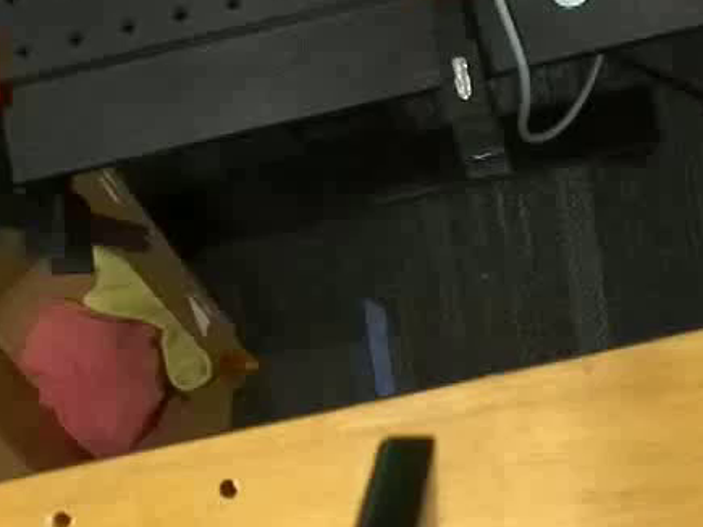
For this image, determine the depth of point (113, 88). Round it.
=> 0.6 meters
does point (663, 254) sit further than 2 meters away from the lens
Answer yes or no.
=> No
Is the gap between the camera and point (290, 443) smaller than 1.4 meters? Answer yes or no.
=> Yes
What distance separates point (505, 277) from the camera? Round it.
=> 1.3 meters
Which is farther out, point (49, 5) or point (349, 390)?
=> Point (349, 390)
